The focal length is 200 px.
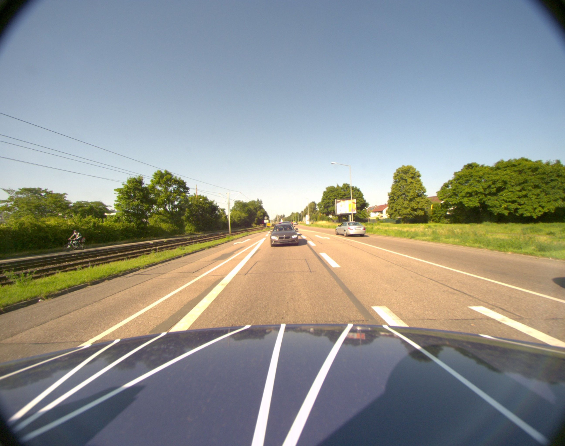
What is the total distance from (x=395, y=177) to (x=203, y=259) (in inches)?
2112

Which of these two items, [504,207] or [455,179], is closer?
[504,207]

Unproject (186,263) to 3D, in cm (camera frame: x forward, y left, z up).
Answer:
(956, 466, -183)

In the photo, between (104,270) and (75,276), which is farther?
(104,270)

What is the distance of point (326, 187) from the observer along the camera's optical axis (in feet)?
259

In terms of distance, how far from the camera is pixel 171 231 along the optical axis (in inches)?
1376

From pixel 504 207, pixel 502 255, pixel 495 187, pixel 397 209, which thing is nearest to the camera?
pixel 502 255

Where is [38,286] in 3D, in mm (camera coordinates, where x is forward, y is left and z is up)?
(6257, 7718, -1914)

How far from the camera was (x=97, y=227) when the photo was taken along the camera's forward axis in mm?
22662

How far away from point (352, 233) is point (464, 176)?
30.1 metres

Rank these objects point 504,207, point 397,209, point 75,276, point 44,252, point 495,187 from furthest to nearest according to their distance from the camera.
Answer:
1. point 397,209
2. point 495,187
3. point 504,207
4. point 44,252
5. point 75,276

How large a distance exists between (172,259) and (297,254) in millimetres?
6427

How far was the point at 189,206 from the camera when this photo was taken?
37.8 meters

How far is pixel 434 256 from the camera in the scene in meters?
8.39

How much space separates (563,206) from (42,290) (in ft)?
163

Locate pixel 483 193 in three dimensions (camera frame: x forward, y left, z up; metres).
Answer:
(29.35, -29.52, 4.77)

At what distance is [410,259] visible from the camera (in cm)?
805

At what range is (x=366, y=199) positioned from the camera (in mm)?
70062

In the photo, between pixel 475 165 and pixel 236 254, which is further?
pixel 475 165

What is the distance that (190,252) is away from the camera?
40.1ft

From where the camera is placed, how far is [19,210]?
171 feet

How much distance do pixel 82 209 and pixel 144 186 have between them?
1947 inches

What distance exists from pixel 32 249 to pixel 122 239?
8.32 meters
